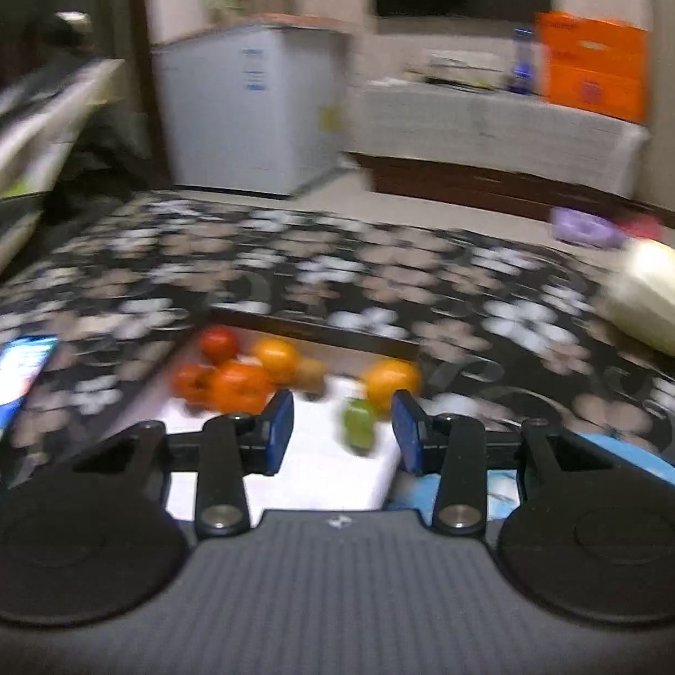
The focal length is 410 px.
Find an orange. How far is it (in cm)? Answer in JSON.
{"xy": [391, 374], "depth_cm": 25.2}
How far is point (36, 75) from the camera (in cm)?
77.3
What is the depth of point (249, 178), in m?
1.914
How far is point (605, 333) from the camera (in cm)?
31.1
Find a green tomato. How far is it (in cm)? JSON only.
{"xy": [358, 418], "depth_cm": 23.6}
